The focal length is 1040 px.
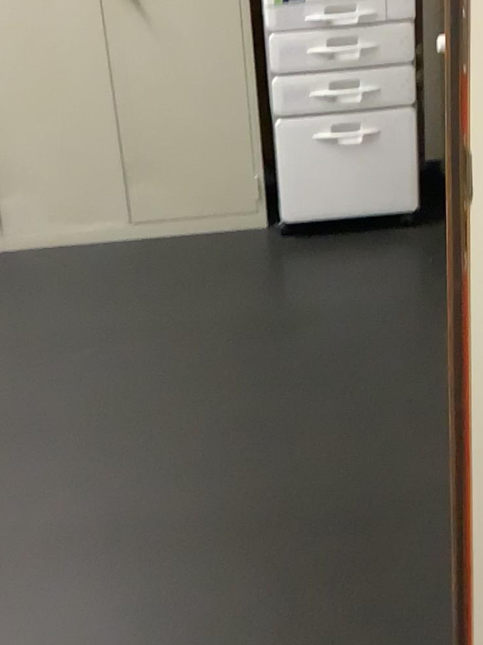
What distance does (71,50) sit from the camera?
11.5 ft

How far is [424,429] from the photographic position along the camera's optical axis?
2.52 metres

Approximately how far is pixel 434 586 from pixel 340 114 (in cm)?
190

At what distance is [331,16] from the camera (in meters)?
3.35

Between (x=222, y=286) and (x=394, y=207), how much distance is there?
78 cm

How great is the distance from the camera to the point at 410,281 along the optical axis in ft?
10.7

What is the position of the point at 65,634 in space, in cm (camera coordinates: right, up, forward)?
(-33, -58, 202)

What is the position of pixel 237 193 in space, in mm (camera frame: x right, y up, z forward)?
(-14, 473, 3778)

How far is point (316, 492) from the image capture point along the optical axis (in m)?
2.35

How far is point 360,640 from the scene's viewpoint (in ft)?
6.37

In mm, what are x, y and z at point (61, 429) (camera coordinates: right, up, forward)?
(-456, -267, 2685)

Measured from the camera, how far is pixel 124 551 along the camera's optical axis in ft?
7.30

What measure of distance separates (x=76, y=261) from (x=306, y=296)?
903mm

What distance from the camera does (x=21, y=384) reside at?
291cm

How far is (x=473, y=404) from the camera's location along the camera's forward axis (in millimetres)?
1174
